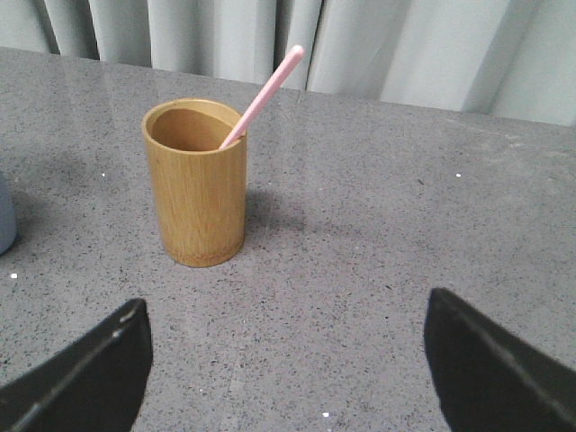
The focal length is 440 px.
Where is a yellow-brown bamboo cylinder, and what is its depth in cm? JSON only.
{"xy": [199, 179], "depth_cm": 33.3}
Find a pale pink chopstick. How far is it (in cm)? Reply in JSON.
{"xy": [294, 56], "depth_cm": 27.1}
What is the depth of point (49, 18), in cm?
66.4
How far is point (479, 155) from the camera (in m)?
0.587
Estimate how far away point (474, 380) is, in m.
0.089
